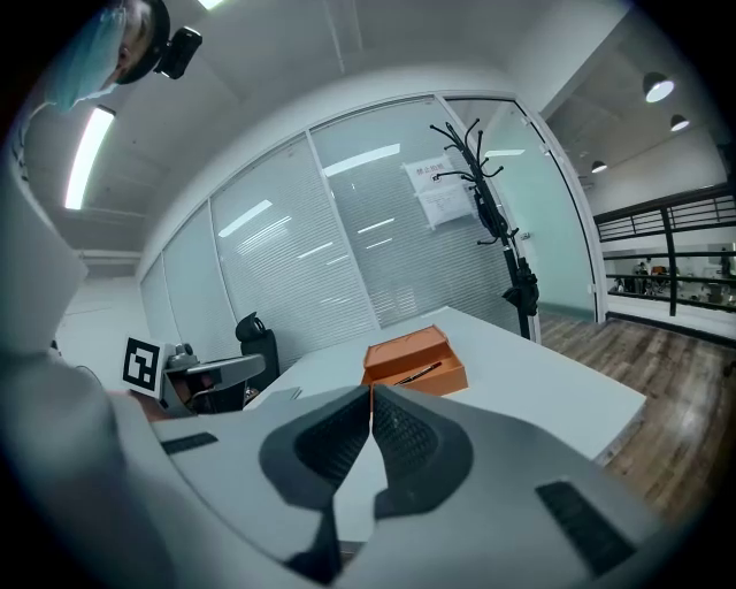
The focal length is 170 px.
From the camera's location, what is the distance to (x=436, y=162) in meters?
0.976

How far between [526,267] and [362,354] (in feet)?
2.865

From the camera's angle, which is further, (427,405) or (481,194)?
(481,194)

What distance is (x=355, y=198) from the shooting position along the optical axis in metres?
1.070

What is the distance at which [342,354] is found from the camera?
886 millimetres

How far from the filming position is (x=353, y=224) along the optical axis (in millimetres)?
1087

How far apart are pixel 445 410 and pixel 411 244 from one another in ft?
3.565

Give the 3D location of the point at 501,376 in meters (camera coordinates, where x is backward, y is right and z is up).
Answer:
(-0.301, 0.282, -0.171)

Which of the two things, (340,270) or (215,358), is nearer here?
(340,270)

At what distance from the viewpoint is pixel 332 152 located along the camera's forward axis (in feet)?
3.457

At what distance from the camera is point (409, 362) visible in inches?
18.00

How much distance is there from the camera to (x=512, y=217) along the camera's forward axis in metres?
0.950

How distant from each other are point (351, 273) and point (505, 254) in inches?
35.07

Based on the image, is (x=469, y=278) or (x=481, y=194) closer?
(x=481, y=194)

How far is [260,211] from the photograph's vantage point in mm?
1141

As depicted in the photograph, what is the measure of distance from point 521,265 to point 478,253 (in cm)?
38.6

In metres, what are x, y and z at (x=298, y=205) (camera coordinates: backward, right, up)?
(-1.105, -0.510, 0.651)
